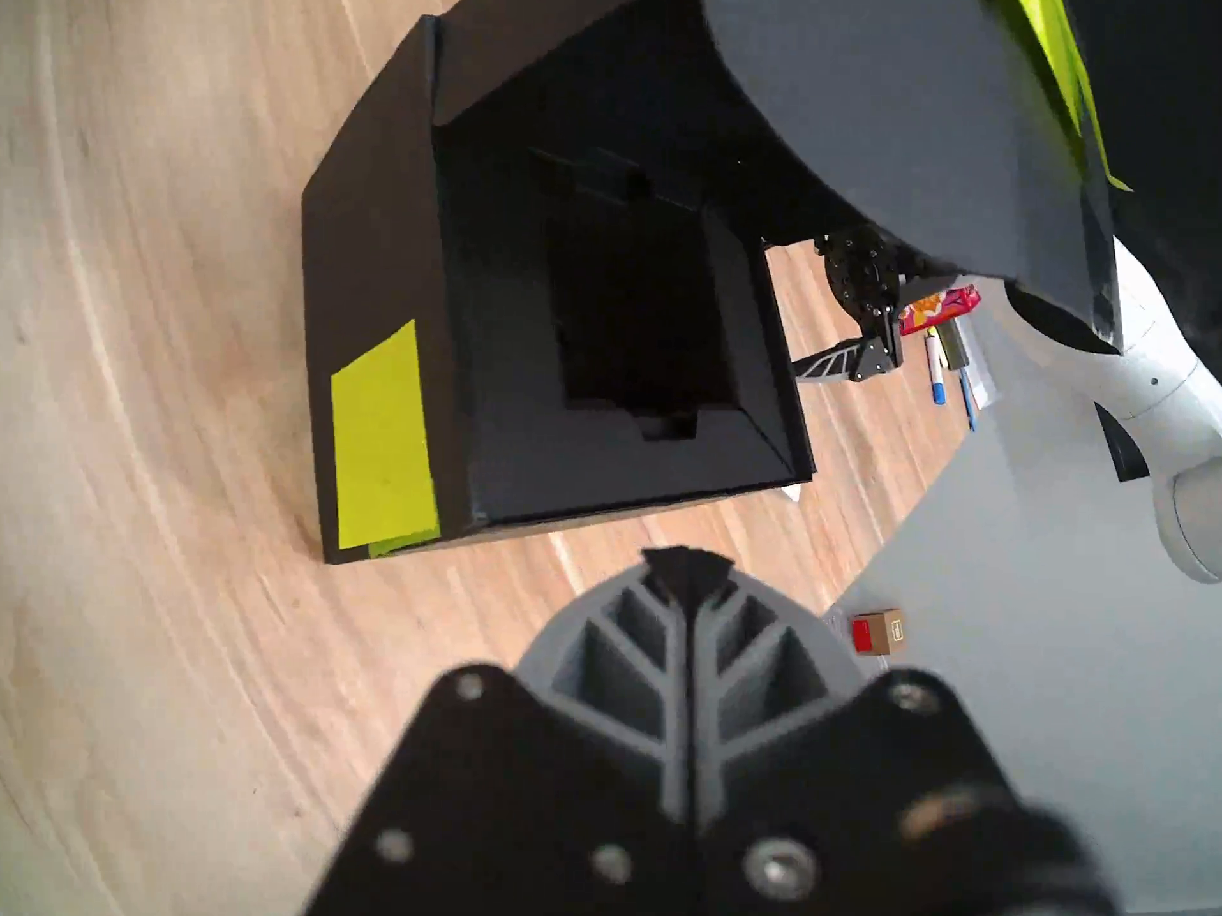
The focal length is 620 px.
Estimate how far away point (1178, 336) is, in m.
0.447
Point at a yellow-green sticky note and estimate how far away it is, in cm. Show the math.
Location: (381, 457)
Endpoints: (369, 350), (389, 540)
Span in the image = sqrt((389 - 369)^2 + (540 - 350)^2) = 191 px
True span: about 7.9 cm
Depth = focal length * true span / span in the image = 620 * 7.9 / 191 = 25.6 cm
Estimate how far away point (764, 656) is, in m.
0.089
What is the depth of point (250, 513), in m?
0.271
